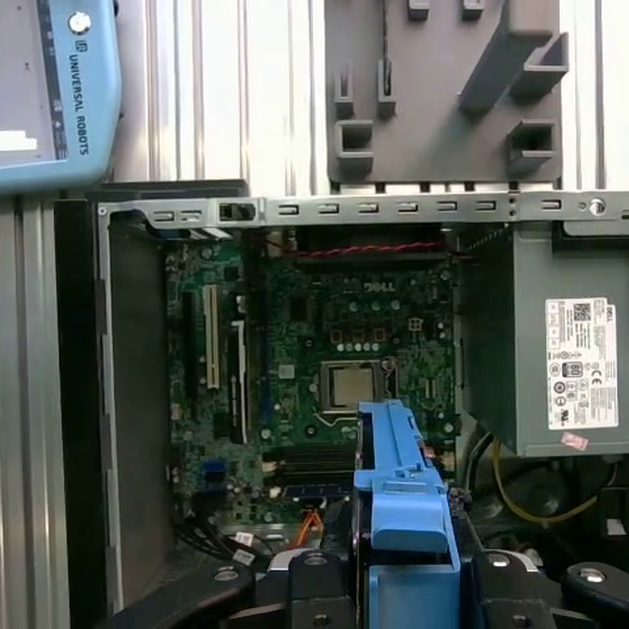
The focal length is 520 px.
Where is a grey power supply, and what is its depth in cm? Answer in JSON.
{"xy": [562, 340], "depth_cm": 30.6}
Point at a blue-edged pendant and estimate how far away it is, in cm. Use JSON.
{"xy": [26, 93], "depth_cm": 41.5}
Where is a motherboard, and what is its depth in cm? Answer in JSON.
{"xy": [340, 340], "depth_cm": 43.6}
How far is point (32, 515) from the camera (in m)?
0.454
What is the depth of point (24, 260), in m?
0.449
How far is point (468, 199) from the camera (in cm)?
28.8
